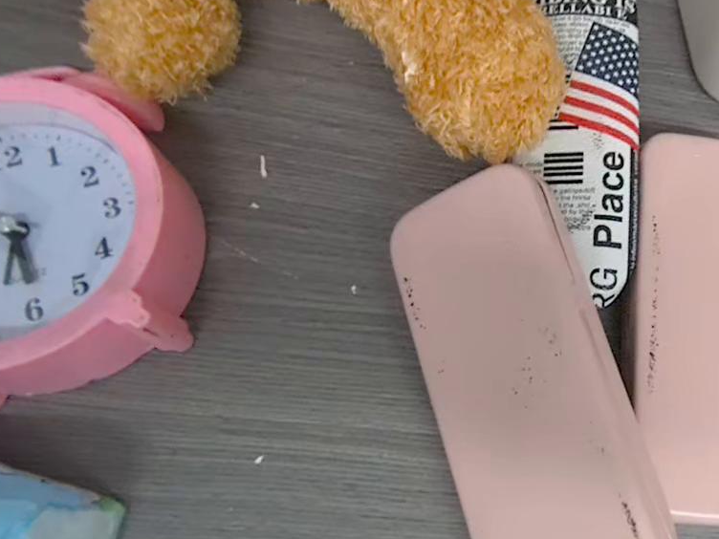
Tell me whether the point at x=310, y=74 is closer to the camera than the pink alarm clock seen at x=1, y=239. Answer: no
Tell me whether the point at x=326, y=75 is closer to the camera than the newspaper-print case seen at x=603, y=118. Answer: no
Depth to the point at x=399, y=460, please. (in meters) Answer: 0.276 meters
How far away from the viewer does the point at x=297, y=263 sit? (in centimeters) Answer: 30.6 centimeters
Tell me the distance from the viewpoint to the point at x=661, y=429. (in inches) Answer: 9.1 inches
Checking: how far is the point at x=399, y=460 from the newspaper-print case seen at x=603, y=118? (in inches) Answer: 6.4 inches
